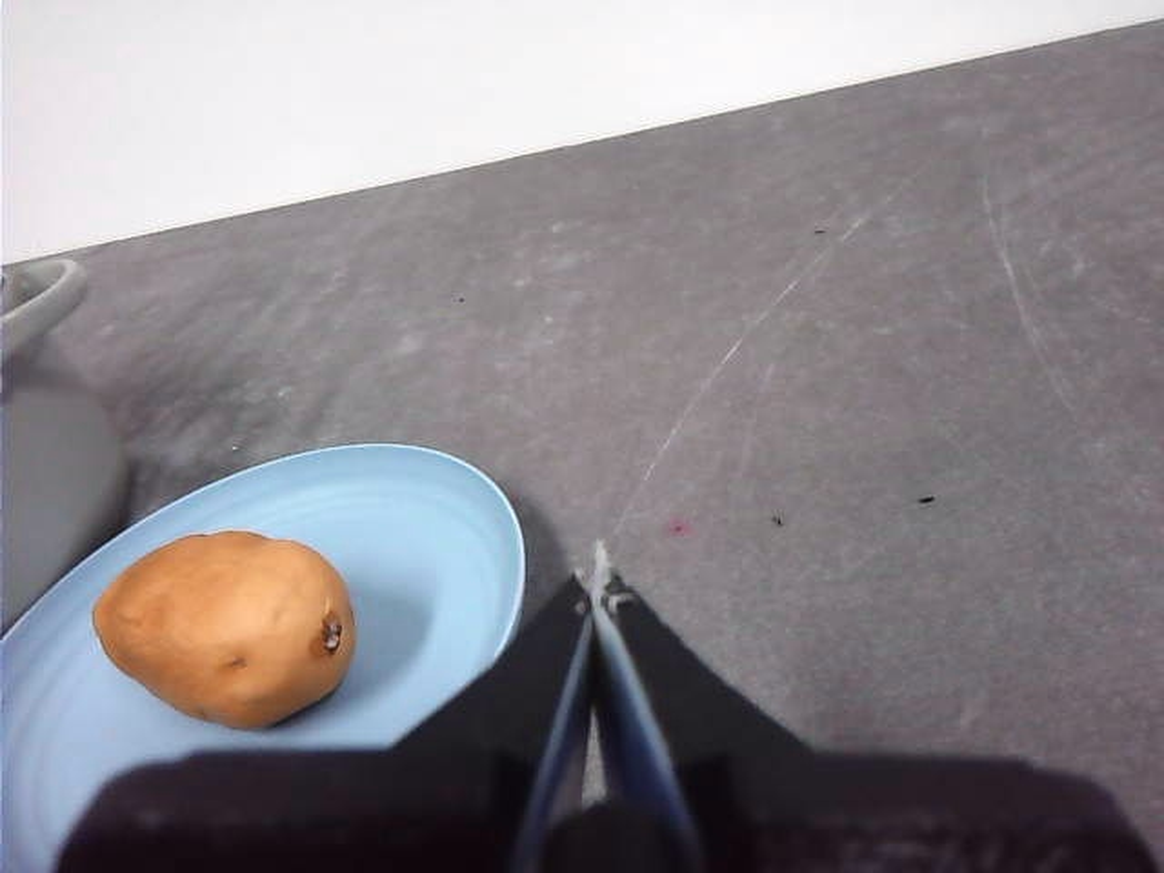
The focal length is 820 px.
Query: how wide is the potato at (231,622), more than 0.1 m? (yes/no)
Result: no
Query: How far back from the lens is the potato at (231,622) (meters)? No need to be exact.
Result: 0.24 m
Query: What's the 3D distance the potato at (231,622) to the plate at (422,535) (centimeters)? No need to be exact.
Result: 10 cm
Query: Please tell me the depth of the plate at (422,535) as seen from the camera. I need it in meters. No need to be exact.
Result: 0.33 m
